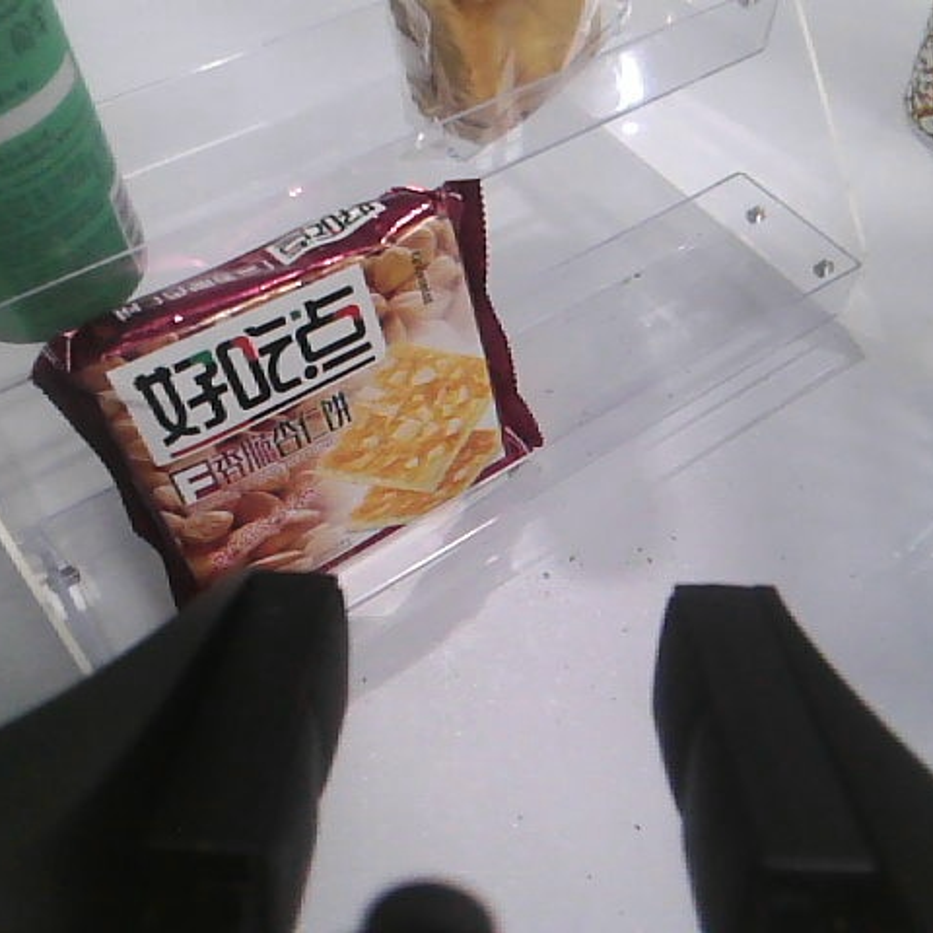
Input: Printing this photo line by line beginning at the top, would the green bottle located at [4, 189] start printing earlier than the maroon biscuit packet located at [280, 407]?
Output: yes
Input: From the camera's view, which side of the maroon biscuit packet located at [280, 407] faces away from the green bottle located at [4, 189], right or left, so a sideways reach there won't hit the green bottle located at [4, 189]?
Output: right
Input: Which vertical line of a 3x3 composition grid lies farther from the maroon biscuit packet located at [280, 407]: right or left?
Output: right
